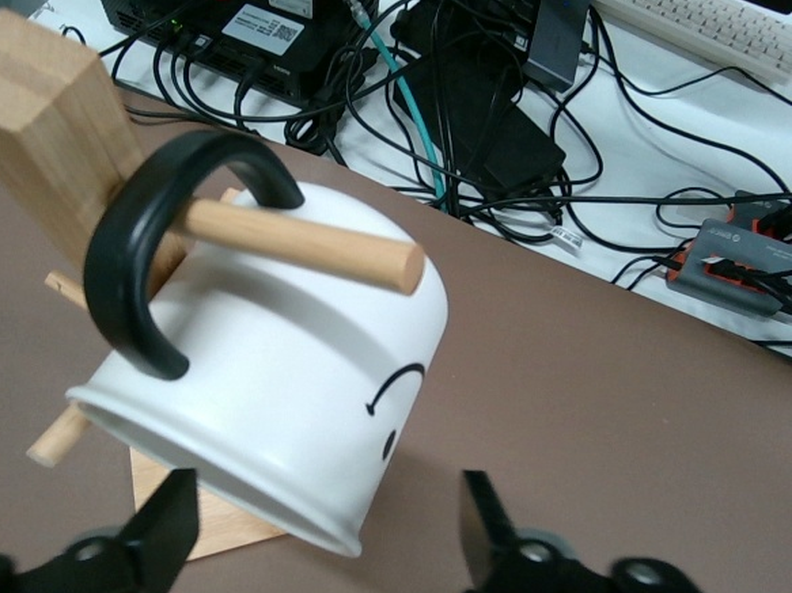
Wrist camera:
- what in-plane offset gets the end effector aligned with the upright post seen at <25, 105> in the wrist cam view
- left 5.3 cm, then up 10.6 cm
- My hand camera: how far up or down to the wooden peg seen at <310, 244> from my aim?
- up 7.9 cm
